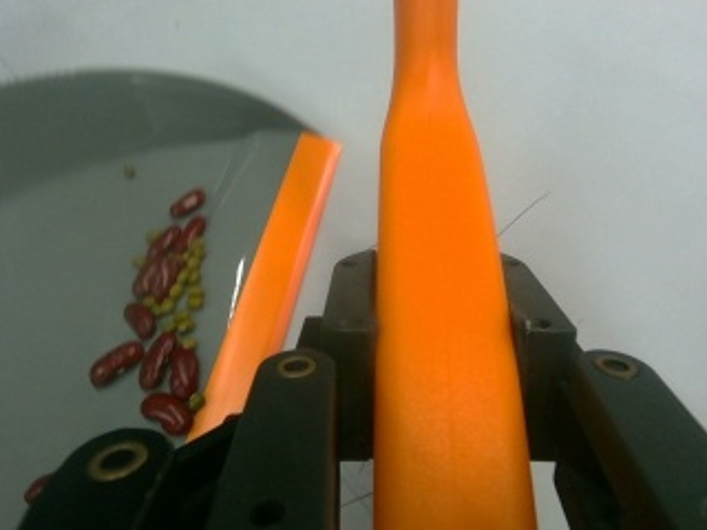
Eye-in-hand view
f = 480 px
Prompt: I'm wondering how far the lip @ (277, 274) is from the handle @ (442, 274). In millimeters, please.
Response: 88 mm

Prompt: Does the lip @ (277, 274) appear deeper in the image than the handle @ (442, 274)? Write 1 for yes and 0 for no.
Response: 1

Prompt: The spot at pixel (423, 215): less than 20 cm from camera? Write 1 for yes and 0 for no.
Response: 1

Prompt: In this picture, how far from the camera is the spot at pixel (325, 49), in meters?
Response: 0.235 m

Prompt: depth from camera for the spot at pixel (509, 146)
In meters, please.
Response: 0.193 m

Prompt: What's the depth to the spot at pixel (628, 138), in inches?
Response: 7.5 in

